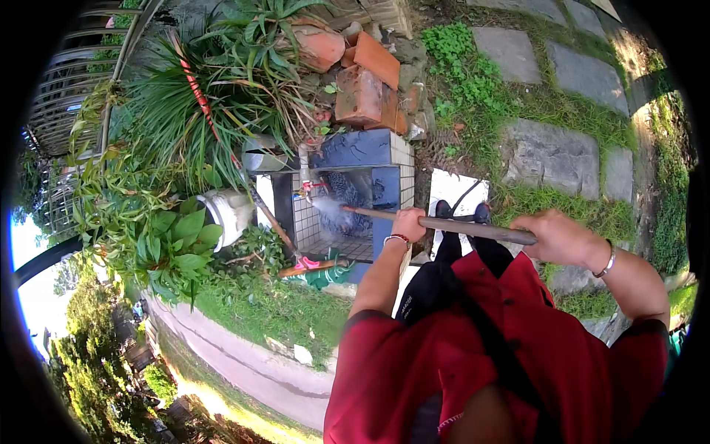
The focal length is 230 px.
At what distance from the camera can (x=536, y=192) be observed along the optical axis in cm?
108.8

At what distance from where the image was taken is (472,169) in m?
1.166

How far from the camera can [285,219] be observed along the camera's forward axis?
1.131 m

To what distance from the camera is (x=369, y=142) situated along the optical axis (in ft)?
2.277

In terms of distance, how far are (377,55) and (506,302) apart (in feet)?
2.727

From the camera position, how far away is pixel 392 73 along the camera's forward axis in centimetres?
73.6

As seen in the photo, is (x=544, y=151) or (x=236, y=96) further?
(x=544, y=151)

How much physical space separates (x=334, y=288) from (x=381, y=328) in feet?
4.289

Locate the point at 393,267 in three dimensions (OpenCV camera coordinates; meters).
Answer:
(0.070, 0.093, 0.461)

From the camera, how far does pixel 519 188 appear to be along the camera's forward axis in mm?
1120

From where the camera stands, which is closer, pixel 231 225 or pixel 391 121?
pixel 391 121

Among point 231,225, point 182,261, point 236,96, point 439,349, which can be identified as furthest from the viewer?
point 231,225

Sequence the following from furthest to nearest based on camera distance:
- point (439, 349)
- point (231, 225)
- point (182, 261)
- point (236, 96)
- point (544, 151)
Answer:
point (544, 151)
point (231, 225)
point (182, 261)
point (236, 96)
point (439, 349)

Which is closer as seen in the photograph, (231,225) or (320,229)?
(231,225)

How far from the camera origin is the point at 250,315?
6.578 ft

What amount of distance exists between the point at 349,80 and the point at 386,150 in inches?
11.53

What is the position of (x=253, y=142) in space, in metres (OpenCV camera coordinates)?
(-0.360, -0.270, 0.679)

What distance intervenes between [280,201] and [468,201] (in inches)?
41.33

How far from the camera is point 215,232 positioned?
85.3 cm

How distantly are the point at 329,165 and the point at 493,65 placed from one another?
1.211 metres

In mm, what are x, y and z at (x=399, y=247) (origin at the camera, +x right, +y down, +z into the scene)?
(91, 57, 508)

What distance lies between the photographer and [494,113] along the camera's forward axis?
104.7 cm

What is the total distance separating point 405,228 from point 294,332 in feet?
5.746
